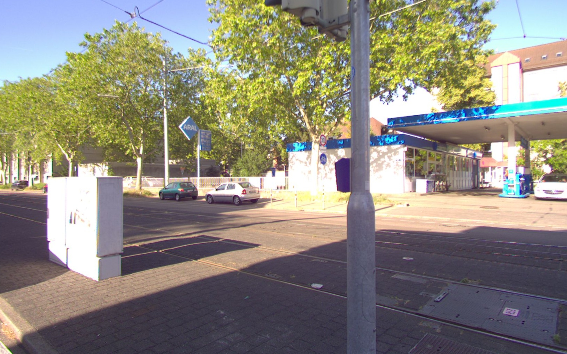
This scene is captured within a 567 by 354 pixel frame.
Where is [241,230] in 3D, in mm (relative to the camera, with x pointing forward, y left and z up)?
(9233, 1121, -1389)

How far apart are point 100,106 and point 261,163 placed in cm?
1478

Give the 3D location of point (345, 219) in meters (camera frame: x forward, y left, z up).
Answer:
(12.66, -2.24, -1.51)

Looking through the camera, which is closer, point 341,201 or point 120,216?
point 120,216

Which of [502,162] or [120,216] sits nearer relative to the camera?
[120,216]

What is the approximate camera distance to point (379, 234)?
8.59 meters

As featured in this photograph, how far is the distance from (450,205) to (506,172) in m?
41.1

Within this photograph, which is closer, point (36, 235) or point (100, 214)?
point (100, 214)

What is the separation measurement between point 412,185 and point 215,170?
36346mm

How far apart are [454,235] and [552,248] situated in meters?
1.86

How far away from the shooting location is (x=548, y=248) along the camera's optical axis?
22.5 feet

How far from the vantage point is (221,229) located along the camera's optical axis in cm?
926

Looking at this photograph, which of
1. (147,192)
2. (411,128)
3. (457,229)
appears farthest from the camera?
(147,192)

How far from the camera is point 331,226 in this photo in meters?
10.0

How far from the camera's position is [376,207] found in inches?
694

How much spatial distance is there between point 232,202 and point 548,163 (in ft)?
130

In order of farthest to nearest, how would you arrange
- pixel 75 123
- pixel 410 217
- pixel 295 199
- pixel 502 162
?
pixel 502 162
pixel 75 123
pixel 295 199
pixel 410 217

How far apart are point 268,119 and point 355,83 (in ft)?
71.6

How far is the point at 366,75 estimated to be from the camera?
6.15 ft

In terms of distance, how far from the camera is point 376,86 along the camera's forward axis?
1873mm

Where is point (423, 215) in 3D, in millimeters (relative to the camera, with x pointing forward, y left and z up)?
(14731, -5796, -1558)

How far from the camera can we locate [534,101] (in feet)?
60.9

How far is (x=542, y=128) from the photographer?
81.8 feet
